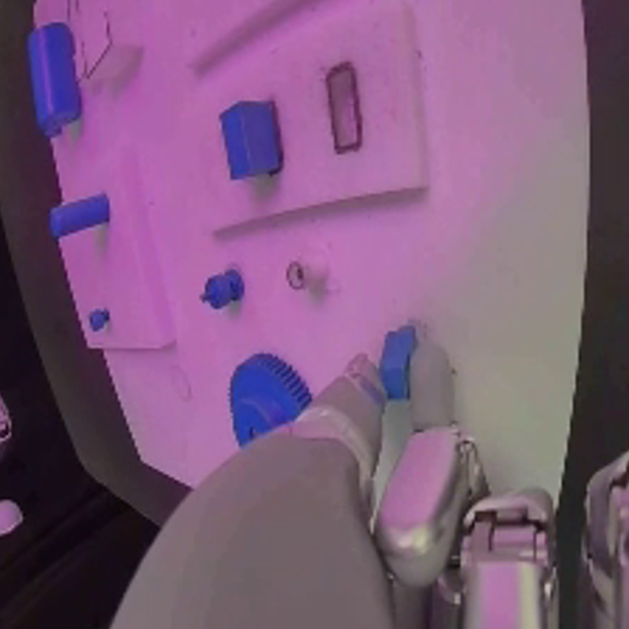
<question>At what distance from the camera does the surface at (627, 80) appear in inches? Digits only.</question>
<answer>3.3</answer>
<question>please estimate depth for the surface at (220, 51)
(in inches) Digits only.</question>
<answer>6.6</answer>
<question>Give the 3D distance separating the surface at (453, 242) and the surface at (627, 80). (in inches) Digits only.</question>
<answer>2.8</answer>
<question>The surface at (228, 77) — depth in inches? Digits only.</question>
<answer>6.6</answer>
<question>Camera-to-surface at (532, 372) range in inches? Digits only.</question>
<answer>4.7</answer>
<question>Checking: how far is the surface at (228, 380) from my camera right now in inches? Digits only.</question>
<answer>9.0</answer>
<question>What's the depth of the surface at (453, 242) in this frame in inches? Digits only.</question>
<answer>5.1</answer>
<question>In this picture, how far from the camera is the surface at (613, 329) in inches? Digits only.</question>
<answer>4.0</answer>
